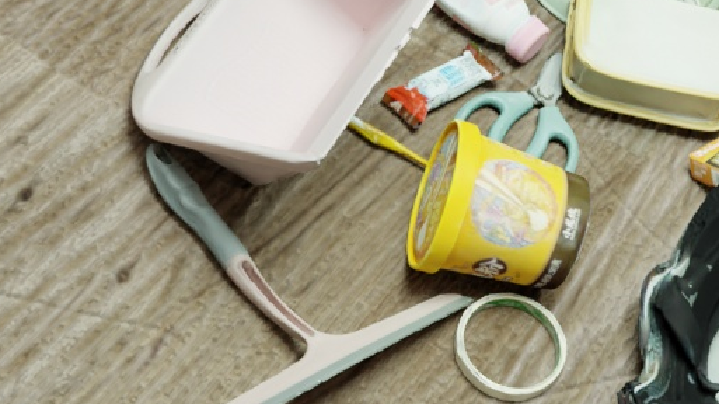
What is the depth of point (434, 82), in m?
1.096
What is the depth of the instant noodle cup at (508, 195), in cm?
99.4
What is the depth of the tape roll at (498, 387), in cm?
97.9
